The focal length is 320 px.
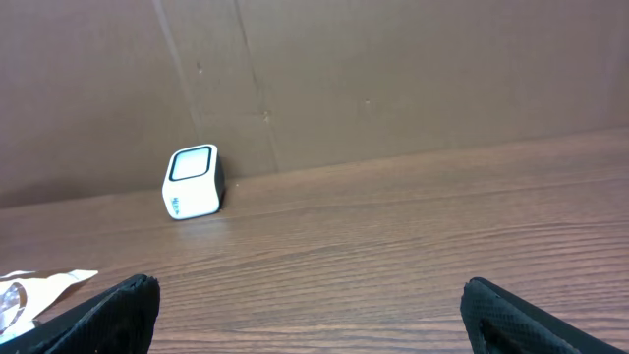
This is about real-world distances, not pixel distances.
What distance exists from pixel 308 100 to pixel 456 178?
29.1 cm

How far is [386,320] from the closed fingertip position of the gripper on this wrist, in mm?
235

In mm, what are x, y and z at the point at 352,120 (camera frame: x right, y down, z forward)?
(77, -104, 601)

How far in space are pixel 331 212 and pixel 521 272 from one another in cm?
24.8

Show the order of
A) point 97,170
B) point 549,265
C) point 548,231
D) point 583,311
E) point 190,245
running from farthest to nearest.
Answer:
point 97,170 → point 190,245 → point 548,231 → point 549,265 → point 583,311

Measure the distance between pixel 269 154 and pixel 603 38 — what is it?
59.7cm

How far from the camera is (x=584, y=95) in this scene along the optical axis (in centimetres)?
54.5

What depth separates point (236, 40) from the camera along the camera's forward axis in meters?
0.56

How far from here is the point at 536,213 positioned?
393mm

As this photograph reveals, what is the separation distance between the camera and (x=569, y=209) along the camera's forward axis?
0.39 m

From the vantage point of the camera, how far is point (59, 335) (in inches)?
2.37

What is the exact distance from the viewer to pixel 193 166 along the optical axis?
55.8cm

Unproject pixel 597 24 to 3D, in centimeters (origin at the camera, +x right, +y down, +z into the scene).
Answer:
(44.9, -23.9, 49.9)

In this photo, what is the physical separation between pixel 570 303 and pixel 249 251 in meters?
0.35

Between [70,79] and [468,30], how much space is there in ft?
2.43

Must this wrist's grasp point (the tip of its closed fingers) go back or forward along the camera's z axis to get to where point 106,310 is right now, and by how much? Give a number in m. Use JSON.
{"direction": "back", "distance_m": 0.022}

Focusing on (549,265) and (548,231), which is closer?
(549,265)

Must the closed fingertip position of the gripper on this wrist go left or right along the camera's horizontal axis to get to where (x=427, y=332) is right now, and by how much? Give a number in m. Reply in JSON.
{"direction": "right", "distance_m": 0.101}

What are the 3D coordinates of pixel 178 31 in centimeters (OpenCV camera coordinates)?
(-23.6, -25.4, 56.1)

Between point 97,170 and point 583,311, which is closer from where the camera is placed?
point 583,311

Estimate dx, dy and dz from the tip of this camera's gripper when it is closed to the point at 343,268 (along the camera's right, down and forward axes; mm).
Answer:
(37, 73, 274)

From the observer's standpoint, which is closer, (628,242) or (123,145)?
(628,242)

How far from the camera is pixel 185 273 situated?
413 millimetres

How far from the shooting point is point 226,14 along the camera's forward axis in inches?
21.29

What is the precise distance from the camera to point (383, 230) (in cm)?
41.8

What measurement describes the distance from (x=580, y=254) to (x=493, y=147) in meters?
0.29

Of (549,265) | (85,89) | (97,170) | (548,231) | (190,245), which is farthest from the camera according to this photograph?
(97,170)
